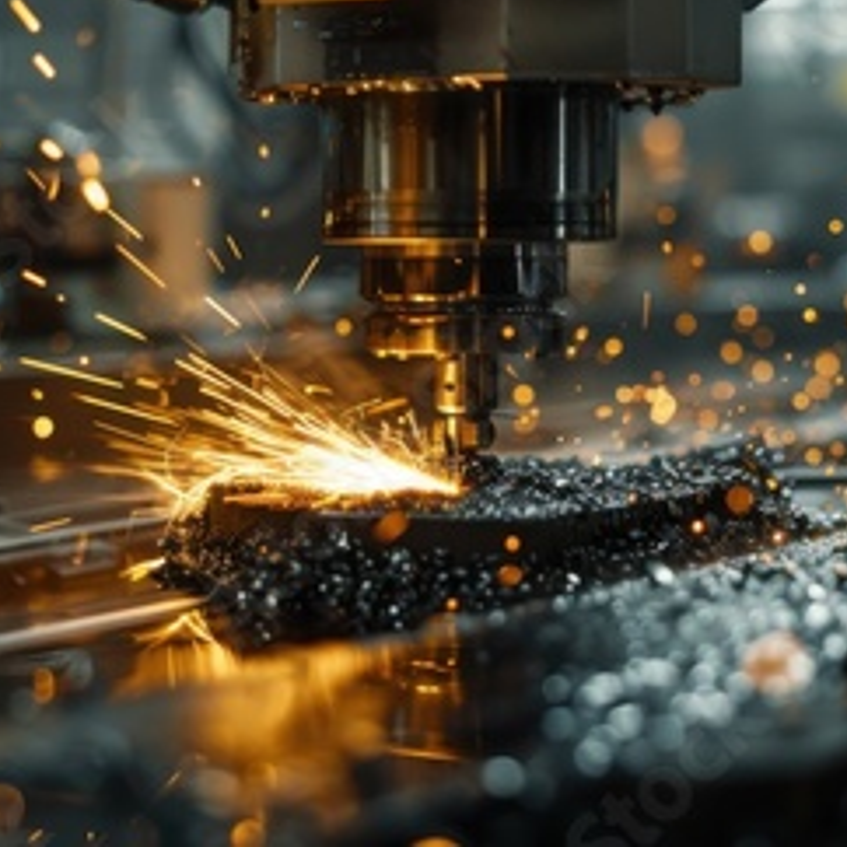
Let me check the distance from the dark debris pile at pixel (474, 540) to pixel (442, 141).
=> 0.139 metres.
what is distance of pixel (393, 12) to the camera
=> 1.128 metres.
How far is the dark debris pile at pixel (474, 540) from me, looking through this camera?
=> 1.121 metres.
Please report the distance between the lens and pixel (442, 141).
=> 1.151 metres.
